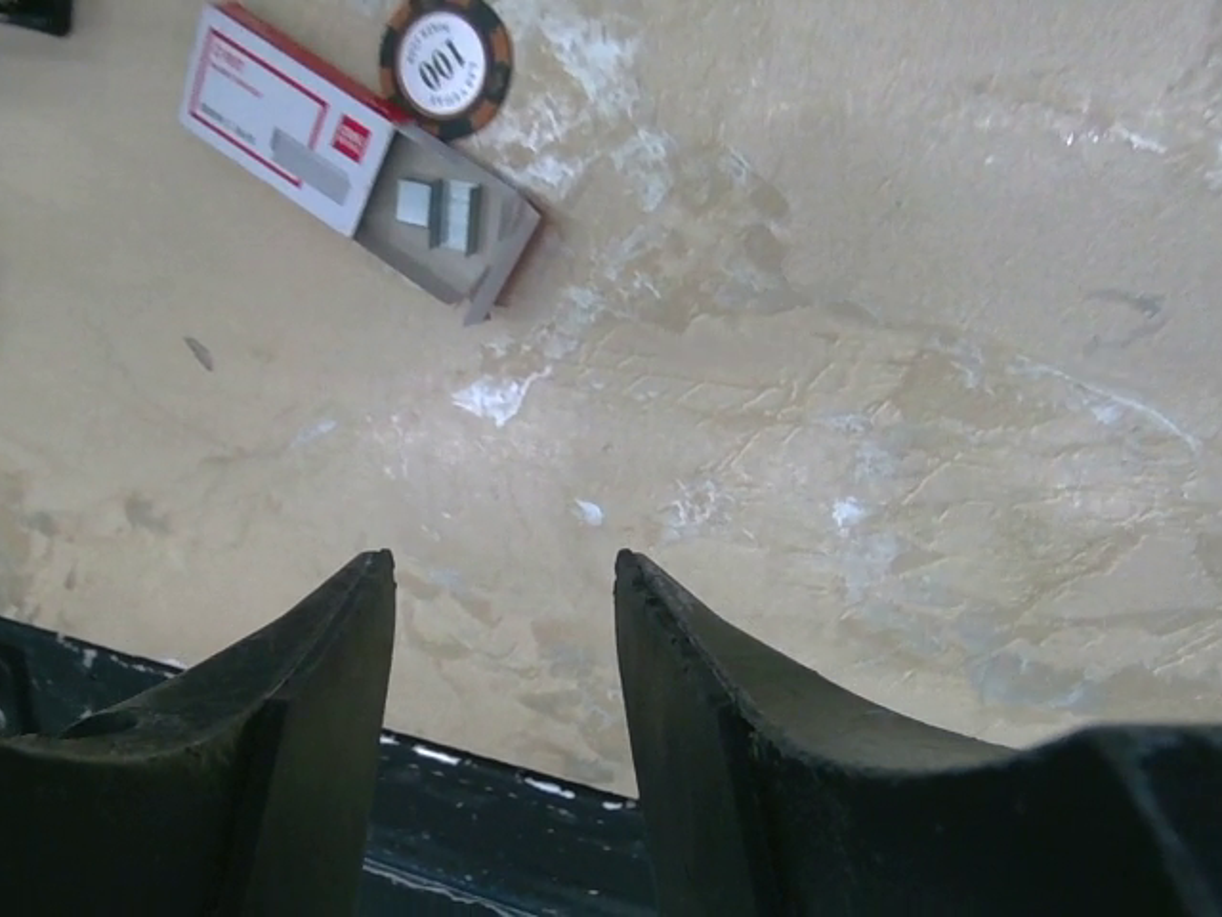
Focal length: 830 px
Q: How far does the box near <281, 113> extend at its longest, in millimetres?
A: Approximately 114 mm.
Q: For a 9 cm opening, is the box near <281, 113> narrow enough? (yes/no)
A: Yes.
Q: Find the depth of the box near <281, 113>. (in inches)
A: Its depth is about 9.4 in.
